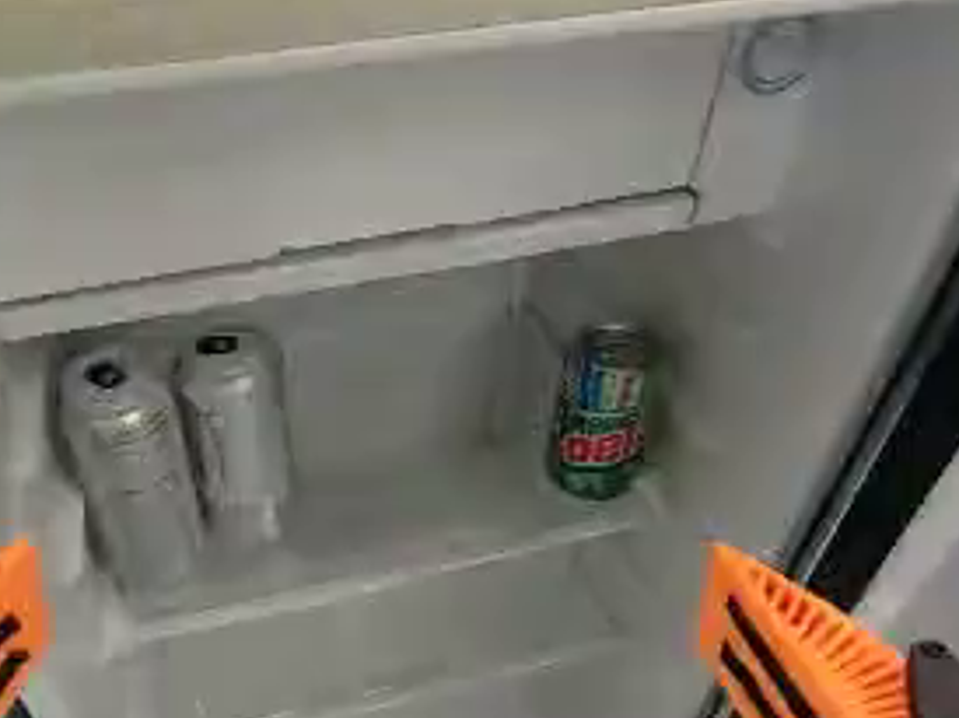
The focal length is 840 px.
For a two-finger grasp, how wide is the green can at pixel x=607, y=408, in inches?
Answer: Around 2.4 inches, I'd say.
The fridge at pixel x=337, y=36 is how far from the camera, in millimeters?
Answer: It's 225 millimeters away.
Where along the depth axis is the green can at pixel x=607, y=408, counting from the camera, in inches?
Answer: Maybe 20.6 inches.
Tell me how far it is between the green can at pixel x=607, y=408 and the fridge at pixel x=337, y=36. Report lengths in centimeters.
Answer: About 35.5 centimeters, straight-line.
